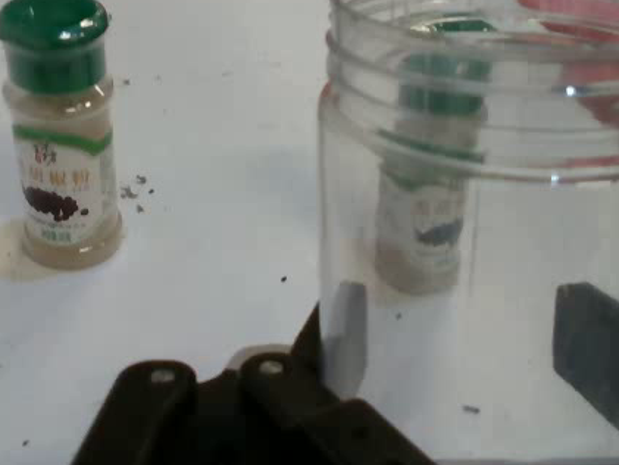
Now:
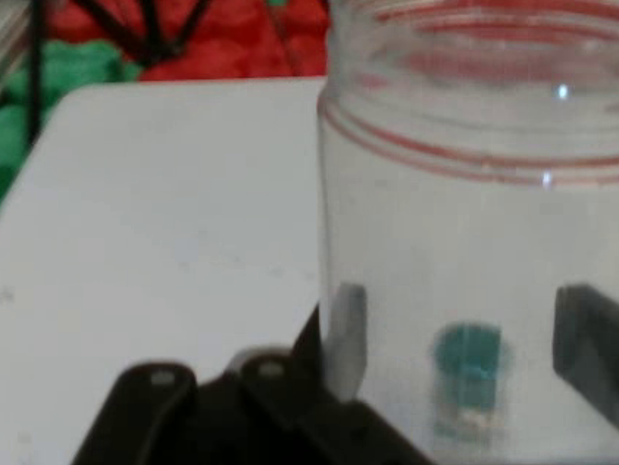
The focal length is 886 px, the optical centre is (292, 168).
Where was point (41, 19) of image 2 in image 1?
out of view
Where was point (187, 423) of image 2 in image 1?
on the gripper
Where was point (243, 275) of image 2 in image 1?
out of view
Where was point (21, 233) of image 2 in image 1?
out of view
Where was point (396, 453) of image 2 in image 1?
on the gripper
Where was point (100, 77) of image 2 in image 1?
out of view
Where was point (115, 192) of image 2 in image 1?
out of view
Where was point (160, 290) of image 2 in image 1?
out of view
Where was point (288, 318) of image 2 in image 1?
out of view
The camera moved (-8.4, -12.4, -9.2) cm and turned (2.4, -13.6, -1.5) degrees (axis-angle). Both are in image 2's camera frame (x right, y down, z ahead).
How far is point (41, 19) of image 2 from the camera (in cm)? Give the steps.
In image 1: out of view, so can't triangulate
Estimated depth ≈ 83.2 cm
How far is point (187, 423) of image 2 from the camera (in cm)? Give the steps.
In image 1: it moves with the camera, so can't triangulate
Estimated depth ≈ 13.3 cm
